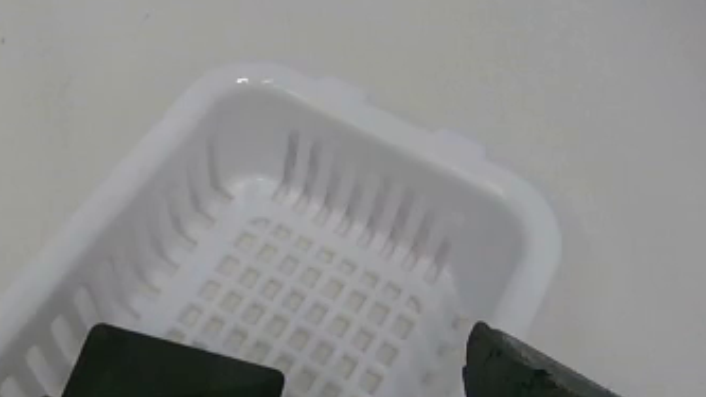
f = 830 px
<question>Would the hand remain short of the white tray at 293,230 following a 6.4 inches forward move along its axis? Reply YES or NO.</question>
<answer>NO</answer>
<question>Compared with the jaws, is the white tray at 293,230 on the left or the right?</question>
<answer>Right</answer>
